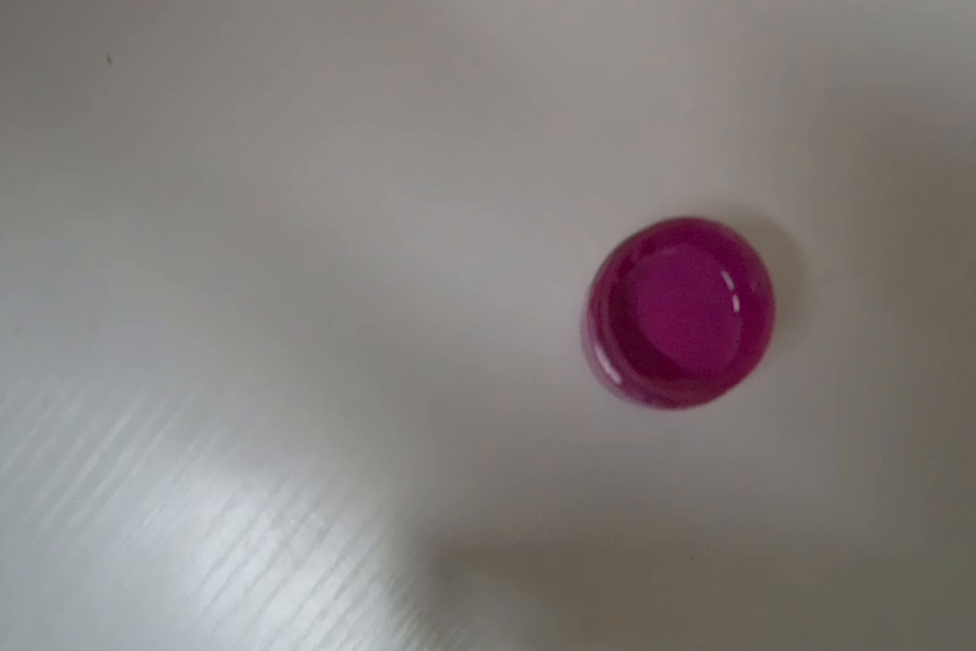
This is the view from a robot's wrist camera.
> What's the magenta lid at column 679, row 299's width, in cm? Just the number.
3.8
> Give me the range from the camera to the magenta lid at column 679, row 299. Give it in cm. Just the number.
12.4
